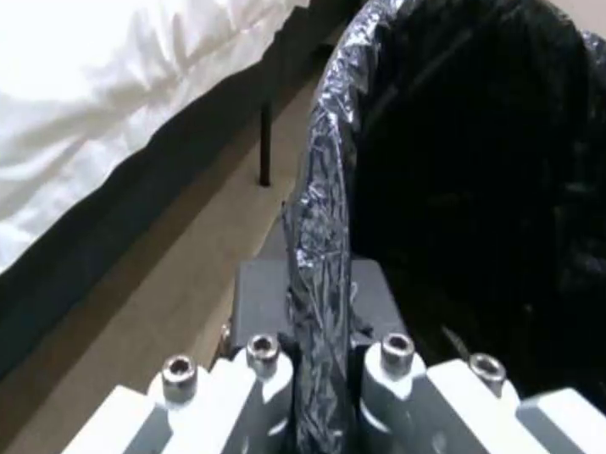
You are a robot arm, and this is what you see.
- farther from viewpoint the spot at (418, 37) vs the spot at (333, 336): The spot at (418, 37)
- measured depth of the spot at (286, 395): 9 cm
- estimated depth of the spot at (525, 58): 18 cm
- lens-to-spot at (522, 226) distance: 22 cm
